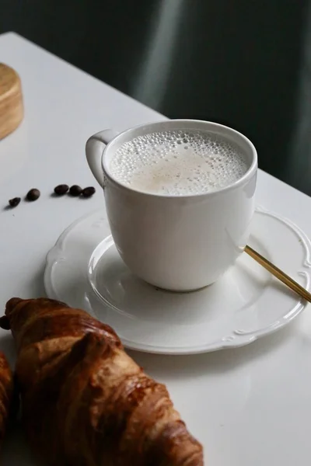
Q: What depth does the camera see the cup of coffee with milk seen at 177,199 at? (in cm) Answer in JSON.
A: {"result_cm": 52.0}
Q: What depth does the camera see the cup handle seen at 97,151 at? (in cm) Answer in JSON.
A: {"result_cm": 59.5}
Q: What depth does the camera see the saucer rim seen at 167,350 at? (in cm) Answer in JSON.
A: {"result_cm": 51.8}
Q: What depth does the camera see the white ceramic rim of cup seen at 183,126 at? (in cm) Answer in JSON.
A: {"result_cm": 59.3}
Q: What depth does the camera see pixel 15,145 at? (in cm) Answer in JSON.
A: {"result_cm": 76.7}
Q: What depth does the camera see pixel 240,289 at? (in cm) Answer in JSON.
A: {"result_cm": 56.9}
